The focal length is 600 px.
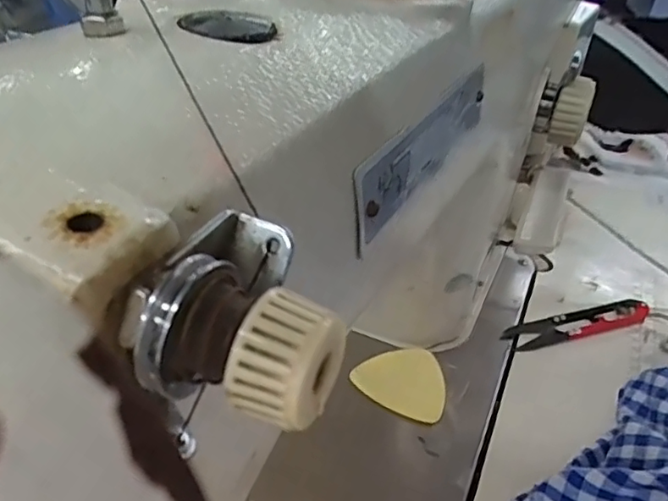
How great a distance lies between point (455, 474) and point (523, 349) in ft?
0.364

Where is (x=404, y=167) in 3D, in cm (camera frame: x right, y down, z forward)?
(1.8, -2.1, 15.1)

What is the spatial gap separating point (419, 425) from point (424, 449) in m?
0.014

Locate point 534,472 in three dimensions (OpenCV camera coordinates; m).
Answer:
(0.113, 0.125, 0.335)

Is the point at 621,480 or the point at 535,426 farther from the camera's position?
the point at 535,426

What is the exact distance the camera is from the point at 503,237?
496 millimetres

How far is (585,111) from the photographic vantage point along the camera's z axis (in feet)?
1.146

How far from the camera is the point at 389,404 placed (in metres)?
0.331

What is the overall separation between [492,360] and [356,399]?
0.313ft

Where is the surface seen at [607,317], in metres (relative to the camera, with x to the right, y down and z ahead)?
(0.185, 0.046, 0.404)

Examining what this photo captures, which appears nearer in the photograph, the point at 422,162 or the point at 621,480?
the point at 422,162

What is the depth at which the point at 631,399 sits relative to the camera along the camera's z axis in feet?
0.956

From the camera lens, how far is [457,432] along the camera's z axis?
32.2 cm

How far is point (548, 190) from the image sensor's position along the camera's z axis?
1.312ft

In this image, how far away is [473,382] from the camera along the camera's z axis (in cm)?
35.3

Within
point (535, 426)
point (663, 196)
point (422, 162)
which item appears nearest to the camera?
point (422, 162)

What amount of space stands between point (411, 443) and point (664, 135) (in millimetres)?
470

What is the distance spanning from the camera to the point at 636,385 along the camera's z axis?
0.968 feet

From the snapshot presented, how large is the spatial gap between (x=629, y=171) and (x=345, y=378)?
1.390 ft

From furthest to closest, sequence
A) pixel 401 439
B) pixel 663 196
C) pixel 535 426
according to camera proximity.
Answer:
pixel 663 196 → pixel 535 426 → pixel 401 439

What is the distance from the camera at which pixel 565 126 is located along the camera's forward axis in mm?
356

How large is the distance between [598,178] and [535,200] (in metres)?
0.232
